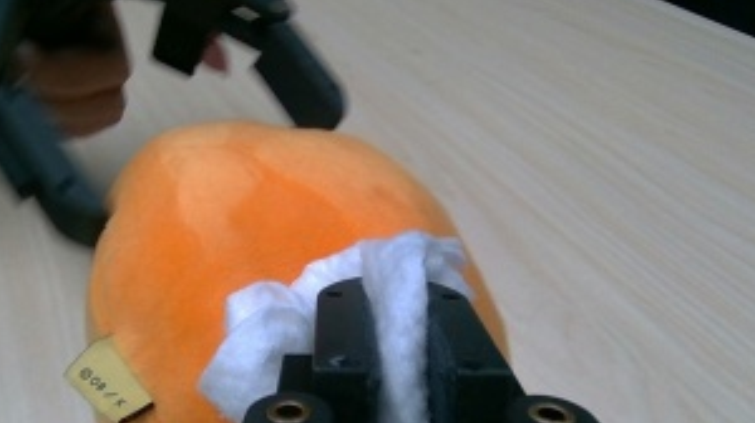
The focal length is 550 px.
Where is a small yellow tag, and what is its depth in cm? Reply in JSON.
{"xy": [99, 378], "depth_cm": 11.3}
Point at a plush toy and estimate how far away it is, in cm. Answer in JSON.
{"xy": [255, 205], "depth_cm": 12.3}
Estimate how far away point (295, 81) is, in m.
0.180
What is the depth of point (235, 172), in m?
0.130
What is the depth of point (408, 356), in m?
0.088
